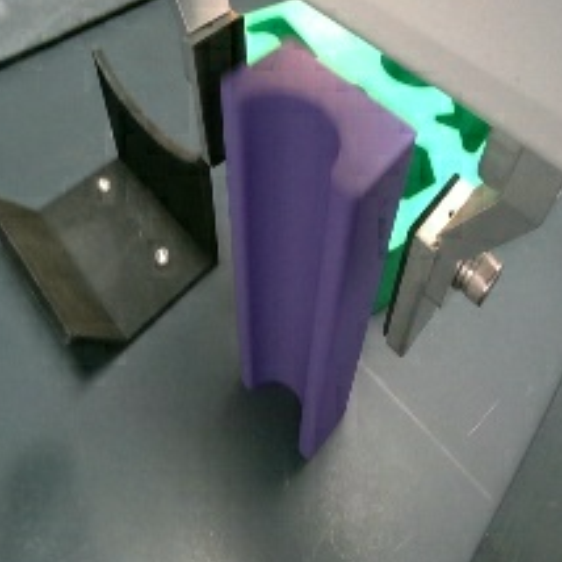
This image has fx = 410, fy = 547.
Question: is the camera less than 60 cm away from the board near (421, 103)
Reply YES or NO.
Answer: YES

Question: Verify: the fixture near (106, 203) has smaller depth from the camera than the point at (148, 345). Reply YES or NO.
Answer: NO

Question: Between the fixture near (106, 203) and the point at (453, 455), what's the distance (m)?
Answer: Going straight from the fixture near (106, 203) to the point at (453, 455) covers 0.273 m.

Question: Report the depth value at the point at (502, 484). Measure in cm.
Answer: From where the picture was taken, the point at (502, 484) is about 22.6 cm away.

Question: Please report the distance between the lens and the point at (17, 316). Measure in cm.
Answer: The camera sees the point at (17, 316) at a depth of 27.0 cm.

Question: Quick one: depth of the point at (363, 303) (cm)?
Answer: The distance from the camera to the point at (363, 303) is 16.6 cm.

